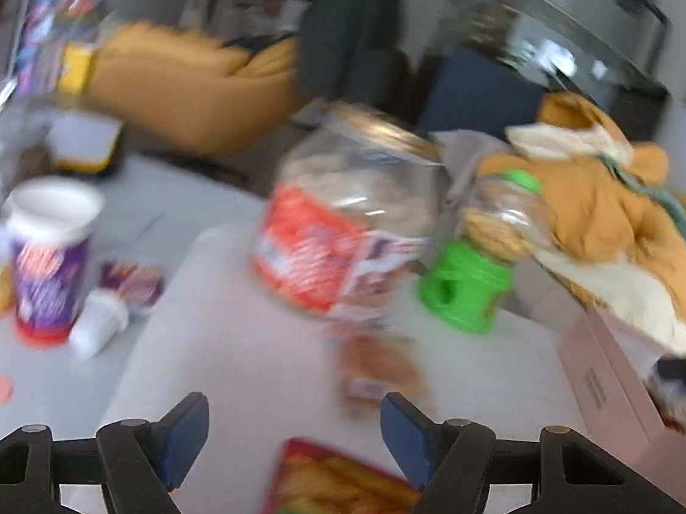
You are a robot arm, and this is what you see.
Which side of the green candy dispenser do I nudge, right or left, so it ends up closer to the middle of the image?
right

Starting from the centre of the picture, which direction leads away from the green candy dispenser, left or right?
left

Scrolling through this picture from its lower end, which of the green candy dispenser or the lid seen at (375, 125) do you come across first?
the green candy dispenser

